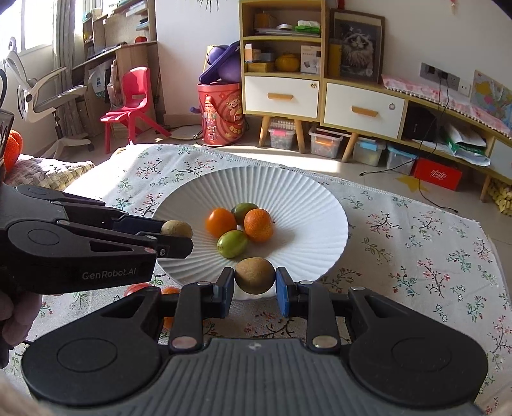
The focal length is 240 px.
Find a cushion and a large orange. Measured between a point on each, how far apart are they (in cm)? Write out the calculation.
Cushion: pixel (52, 173), depth ~ 36.2 cm
Large orange: pixel (258, 227), depth ~ 24.5 cm
Difference across the image ~ 44.4 cm
Depth difference = 36.2 - 24.5 = 11.7 cm
Straight-line distance = sqrt(difference across the image**2 + depth difference**2) = sqrt(44.4**2 + 11.7**2) = 45.9 cm
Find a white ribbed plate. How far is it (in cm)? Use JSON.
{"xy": [310, 237], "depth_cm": 24.4}
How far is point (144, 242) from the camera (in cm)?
13.4
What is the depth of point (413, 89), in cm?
78.4
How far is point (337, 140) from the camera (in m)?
1.07
